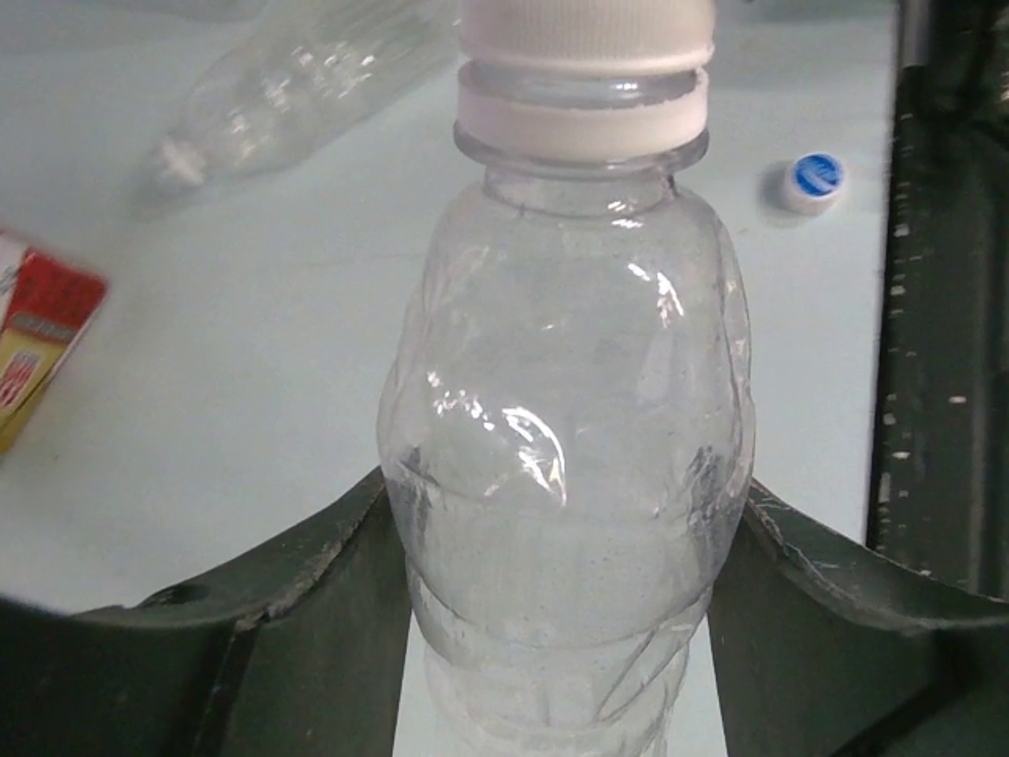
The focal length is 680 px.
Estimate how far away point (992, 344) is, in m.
0.327
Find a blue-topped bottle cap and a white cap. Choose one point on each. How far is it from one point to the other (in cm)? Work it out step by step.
Blue-topped bottle cap: pixel (815, 174), depth ≈ 35.1 cm
White cap: pixel (584, 38), depth ≈ 7.1 cm
Difference across the image ≈ 14.2 cm
Depth difference = 35.1 - 7.1 = 28.0 cm
Total distance = sqrt(difference across the image^2 + depth difference^2) = sqrt(14.2^2 + 28.0^2) = 31.4 cm
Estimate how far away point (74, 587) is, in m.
0.377
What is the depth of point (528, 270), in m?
0.085
